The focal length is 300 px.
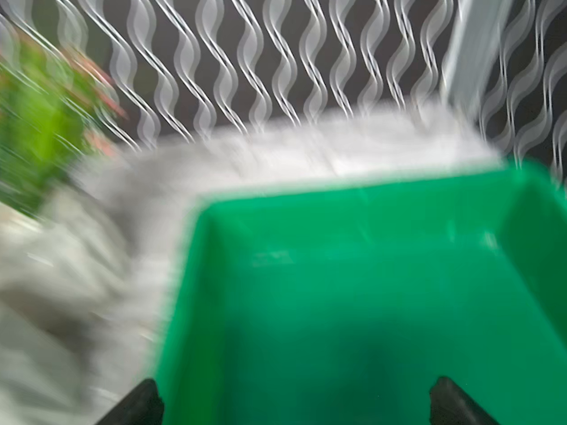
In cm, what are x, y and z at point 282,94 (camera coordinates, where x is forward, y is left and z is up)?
(43.5, 0.0, 15.4)

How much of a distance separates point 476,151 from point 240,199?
274 millimetres

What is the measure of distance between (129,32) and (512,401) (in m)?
0.494

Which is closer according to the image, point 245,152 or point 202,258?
point 202,258

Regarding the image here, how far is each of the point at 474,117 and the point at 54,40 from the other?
55.4 centimetres

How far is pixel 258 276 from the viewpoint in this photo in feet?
0.804

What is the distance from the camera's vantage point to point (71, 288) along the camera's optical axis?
0.221 metres

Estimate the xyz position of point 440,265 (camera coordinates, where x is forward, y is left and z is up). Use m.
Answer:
(0.229, -0.124, -0.039)

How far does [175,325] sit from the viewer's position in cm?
16.0

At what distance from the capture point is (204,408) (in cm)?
16.7

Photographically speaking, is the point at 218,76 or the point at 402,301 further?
the point at 218,76

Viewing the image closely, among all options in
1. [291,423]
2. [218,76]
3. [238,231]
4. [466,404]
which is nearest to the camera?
[466,404]

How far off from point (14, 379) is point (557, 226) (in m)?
0.323

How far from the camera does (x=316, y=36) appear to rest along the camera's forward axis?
39.6cm

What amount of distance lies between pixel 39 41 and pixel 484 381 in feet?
1.798

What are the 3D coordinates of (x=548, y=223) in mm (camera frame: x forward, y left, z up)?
(186, -172, -7)

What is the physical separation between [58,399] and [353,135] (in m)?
0.359

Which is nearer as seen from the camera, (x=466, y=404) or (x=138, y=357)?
(x=466, y=404)

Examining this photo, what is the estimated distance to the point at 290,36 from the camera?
1.295 feet

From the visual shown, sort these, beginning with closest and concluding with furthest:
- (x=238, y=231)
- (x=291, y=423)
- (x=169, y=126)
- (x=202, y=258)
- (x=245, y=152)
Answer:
(x=291, y=423) → (x=202, y=258) → (x=238, y=231) → (x=245, y=152) → (x=169, y=126)

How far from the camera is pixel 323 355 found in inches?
7.68

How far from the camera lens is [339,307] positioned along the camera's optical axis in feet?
0.713

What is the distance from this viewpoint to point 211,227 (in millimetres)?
220
